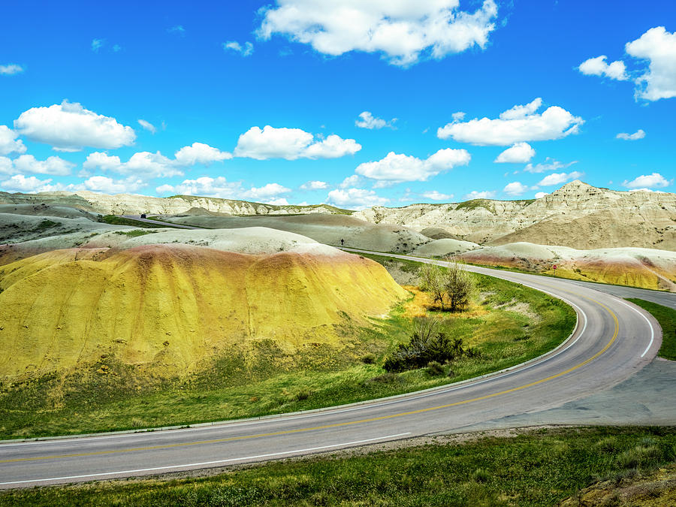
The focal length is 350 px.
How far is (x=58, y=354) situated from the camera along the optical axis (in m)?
29.0

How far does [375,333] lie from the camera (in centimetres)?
4006

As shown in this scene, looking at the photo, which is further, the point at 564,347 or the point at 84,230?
the point at 84,230

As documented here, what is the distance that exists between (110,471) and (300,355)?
63.3 ft

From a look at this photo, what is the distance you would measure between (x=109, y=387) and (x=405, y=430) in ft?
76.9

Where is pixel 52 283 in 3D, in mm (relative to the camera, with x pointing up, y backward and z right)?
(-2850, -33375, -27041)

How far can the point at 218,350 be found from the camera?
33.1 meters

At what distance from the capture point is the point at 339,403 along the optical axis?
76.2ft

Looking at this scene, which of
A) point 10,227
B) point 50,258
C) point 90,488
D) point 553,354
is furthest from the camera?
point 10,227

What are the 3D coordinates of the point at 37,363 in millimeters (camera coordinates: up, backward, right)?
(-8806, -28250, -24155)

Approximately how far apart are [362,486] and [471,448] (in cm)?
562

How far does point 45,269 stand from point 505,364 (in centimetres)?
4284

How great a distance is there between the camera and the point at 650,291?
49.5 meters

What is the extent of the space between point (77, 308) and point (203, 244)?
636 inches

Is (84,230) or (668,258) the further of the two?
(668,258)

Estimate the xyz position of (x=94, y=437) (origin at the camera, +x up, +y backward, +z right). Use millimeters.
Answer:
(-10772, -20594, -14267)

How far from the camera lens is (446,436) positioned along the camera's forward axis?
17.3 m

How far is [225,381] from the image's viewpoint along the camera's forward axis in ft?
98.9

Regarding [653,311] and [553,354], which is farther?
[653,311]

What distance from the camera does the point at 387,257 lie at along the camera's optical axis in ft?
253

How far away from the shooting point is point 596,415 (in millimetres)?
18469

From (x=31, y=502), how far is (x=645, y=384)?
106 feet

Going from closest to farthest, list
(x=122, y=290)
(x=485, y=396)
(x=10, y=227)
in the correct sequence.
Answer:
1. (x=485, y=396)
2. (x=122, y=290)
3. (x=10, y=227)
